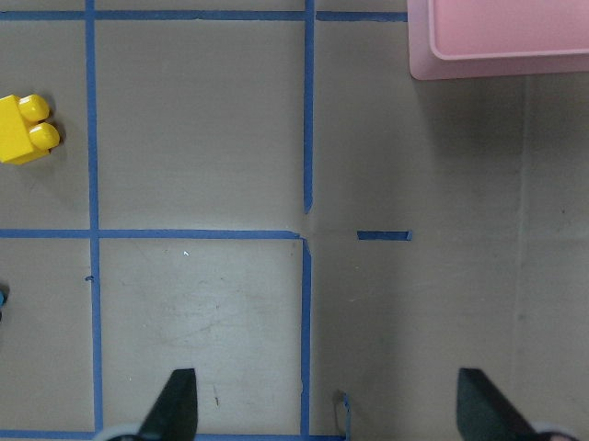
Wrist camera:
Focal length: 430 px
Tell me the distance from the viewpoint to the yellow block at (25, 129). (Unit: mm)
445 mm

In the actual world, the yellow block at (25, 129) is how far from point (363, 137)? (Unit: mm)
359 mm

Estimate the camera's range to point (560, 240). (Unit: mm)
478 mm

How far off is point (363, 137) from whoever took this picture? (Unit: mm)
473 mm

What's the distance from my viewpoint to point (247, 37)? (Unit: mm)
466 mm

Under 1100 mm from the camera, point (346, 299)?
yes

